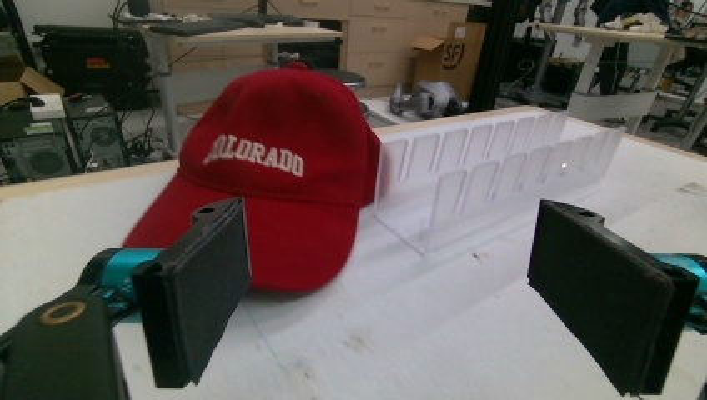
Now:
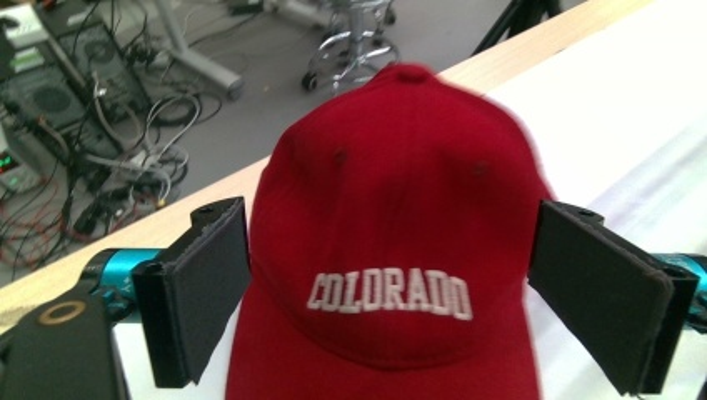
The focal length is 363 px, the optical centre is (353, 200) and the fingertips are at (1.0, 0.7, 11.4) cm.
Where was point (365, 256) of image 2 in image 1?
[243, 132]
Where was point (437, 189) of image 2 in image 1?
[292, 104]
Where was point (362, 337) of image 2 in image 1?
[232, 175]
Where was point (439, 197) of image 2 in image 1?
[293, 109]
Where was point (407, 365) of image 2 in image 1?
[256, 194]
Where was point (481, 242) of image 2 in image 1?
[317, 141]
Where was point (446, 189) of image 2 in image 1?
[297, 105]
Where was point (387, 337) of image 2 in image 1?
[247, 174]
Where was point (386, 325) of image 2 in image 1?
[247, 168]
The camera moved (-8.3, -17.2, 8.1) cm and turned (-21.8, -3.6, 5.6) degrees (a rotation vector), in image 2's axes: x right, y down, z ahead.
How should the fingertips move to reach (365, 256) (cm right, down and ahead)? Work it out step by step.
In image 1: (243, 132)
Lens distortion: small
With the camera's turn undone = (243, 132) rotated by (21.8, 3.6, -5.6) degrees = (238, -15)
Disparity in y = -15 - 256 = -271 px
Pixels from centre = -15 - 200 = -215 px
Depth = (focal length * move down - pixels from centre * move ahead) / disparity = (363 * (-17.2) - (-215) * 8.1) / (-271) = (-6243.6 - (-1741.5)) / (-271) = -4502.1 / (-271) = 16.6 cm
Right of the camera = (x - centre x) * depth / focal length = (365 - 353) * 16.6 / 363 = 0.5 cm
Down from the camera = (y - centre y) * depth / focal length = (256 - 200) * 16.6 / 363 = 2.6 cm
Offset = (right, down, depth) - fingertips = (0.5, 2.6, 16.6) - (1.0, 0.7, 11.4) = (-0.5, 1.9, 5.2) cm
Between the fingers? no
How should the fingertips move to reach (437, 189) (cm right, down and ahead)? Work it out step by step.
In image 1: (292, 104)
Lens distortion: small
With the camera's turn undone = (292, 104) rotated by (21.8, 3.6, -5.6) degrees = (287, -60)
Disparity in y = -60 - 189 = -249 px
Pixels from centre = -60 - 200 = -260 px
Depth = (focal length * move down - pixels from centre * move ahead) / disparity = (363 * (-17.2) - (-260) * 8.1) / (-249) = (-6243.6 - (-2106)) / (-249) = -4137.6 / (-249) = 16.6 cm
Right of the camera = (x - centre x) * depth / focal length = (437 - 353) * 16.6 / 363 = 3.8 cm
Down from the camera = (y - centre y) * depth / focal length = (189 - 200) * 16.6 / 363 = -0.5 cm
Offset = (right, down, depth) - fingertips = (3.8, -0.5, 16.6) - (1.0, 0.7, 11.4) = (2.8, -1.2, 5.2) cm
Between the fingers? no
